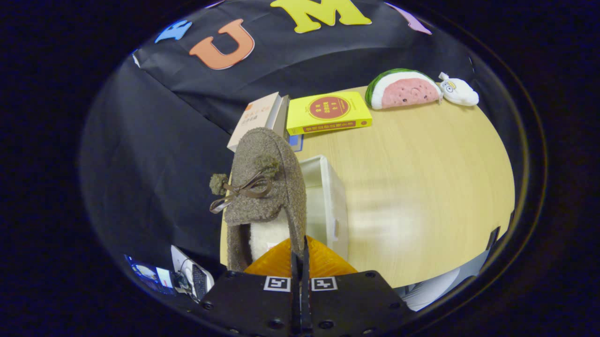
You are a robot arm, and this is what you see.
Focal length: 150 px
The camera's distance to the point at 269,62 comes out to 20.3 in.
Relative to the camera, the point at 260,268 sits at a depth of 3.2 in.
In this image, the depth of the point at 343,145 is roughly 17.5 in.
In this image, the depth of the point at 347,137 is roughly 17.8 in.
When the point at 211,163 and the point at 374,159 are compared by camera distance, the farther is the point at 211,163.
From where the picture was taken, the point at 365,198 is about 13.6 in away.
